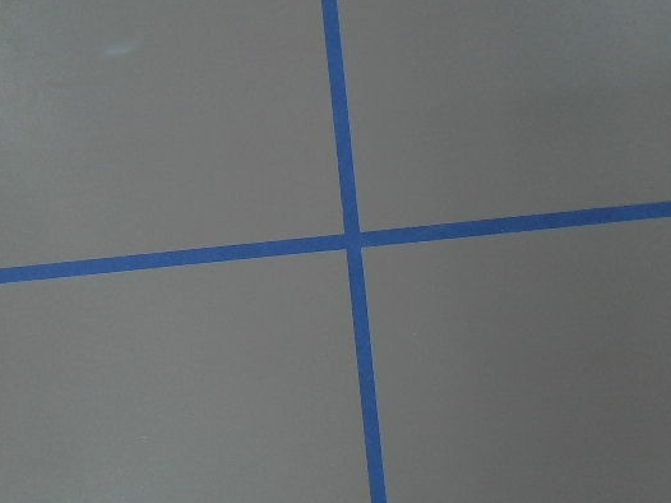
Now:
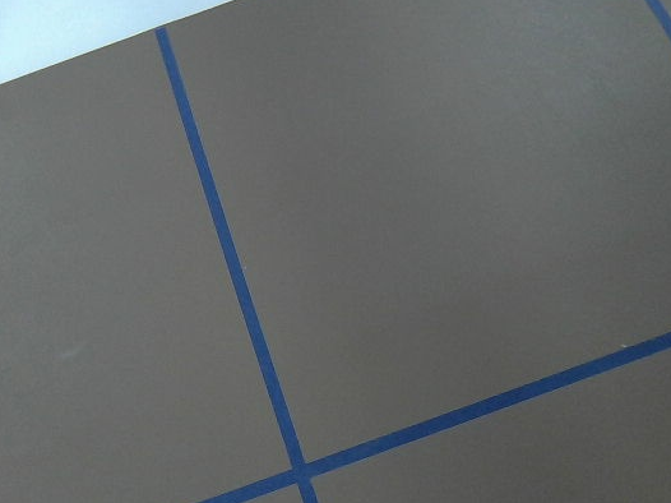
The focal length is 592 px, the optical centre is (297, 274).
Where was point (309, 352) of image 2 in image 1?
[392, 114]
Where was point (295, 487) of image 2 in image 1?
[343, 252]
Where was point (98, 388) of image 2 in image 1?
[146, 98]
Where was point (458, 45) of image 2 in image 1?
out of view
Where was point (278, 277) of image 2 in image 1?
[378, 18]
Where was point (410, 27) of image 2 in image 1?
out of view
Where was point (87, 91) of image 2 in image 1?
out of view
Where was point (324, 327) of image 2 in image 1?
[417, 90]
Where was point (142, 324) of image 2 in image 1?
[207, 37]
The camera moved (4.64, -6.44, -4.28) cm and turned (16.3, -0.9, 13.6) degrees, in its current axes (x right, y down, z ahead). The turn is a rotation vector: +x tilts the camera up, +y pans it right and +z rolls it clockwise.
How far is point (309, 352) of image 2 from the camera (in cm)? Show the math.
Same point in image 1: (392, 114)
Lens distortion: small
With the camera's turn undone = (392, 114) rotated by (-16.3, 0.9, -13.6) degrees = (378, 266)
Shift in y = 266 - 352 = -86 px
Pixels from centre = 266 - 274 = -8 px
Depth = (focal length · move down - pixels from centre · move ahead) / shift = (592 · (-6.44) - (-8) · (-4.28)) / (-86) = (-3812.48 - 34.24) / (-86) = -3846.72 / (-86) = 44.7 cm
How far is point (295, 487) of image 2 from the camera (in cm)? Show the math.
Same point in image 1: (343, 252)
Lens distortion: small
With the camera's turn undone = (343, 252) rotated by (-16.3, 0.9, -13.6) degrees = (368, 410)
Shift in y = 410 - 487 = -77 px
Pixels from centre = 410 - 274 = 136 px
Depth = (focal length · move down - pixels from centre · move ahead) / shift = (592 · (-6.44) - 136 · (-4.28)) / (-77) = (-3812.48 - (-582.08)) / (-77) = -3230.4 / (-77) = 42.0 cm
